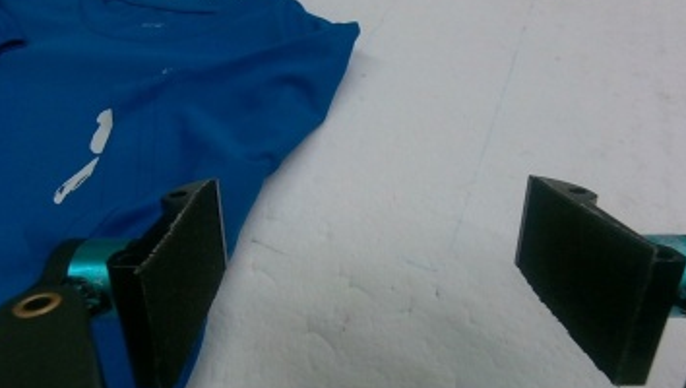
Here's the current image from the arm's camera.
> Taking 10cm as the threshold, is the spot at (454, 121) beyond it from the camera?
yes
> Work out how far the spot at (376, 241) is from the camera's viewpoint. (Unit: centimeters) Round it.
15cm
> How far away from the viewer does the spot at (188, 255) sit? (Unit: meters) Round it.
0.08m
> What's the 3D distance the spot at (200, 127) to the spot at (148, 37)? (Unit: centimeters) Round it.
10cm
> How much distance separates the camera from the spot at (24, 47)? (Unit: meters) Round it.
0.24m
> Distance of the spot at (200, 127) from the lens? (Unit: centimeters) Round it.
18cm
